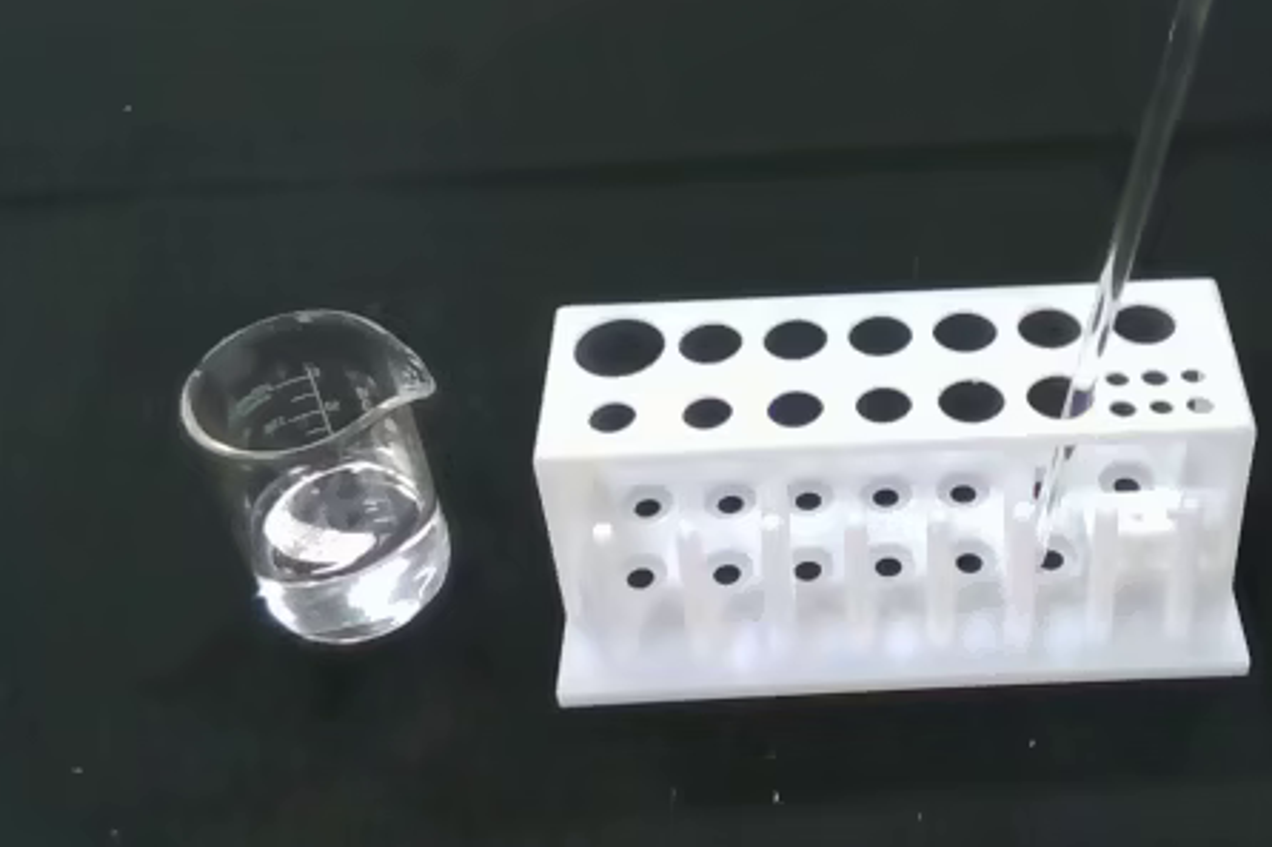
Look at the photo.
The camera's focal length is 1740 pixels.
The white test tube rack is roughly 0.131 m across.
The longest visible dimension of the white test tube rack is 0.228 m.
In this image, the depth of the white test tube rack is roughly 0.559 m.
